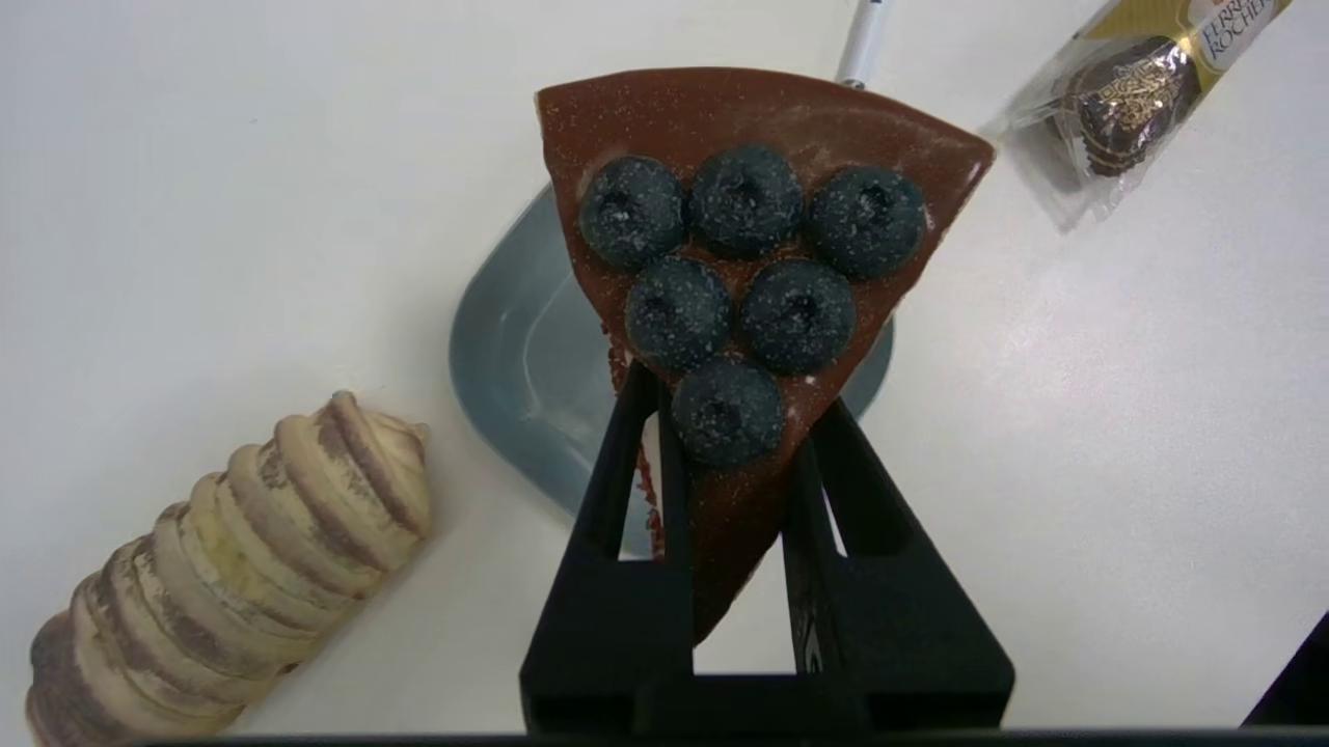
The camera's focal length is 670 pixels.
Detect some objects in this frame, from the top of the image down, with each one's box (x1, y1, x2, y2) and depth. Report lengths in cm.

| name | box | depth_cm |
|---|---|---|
| wrapped chocolate pack | [1004, 0, 1293, 228] | 22.6 |
| white pen | [836, 0, 893, 90] | 25.4 |
| blue-gray plate | [450, 188, 893, 557] | 24.9 |

